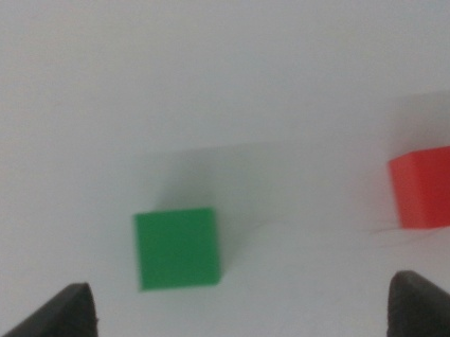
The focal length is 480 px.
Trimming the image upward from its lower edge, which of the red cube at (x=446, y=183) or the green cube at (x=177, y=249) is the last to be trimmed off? the red cube
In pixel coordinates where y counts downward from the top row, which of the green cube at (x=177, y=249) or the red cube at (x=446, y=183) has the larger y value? the green cube
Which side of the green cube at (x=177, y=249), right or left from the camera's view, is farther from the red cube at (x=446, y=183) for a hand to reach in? left
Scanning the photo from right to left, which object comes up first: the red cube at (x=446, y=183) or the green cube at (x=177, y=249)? the red cube
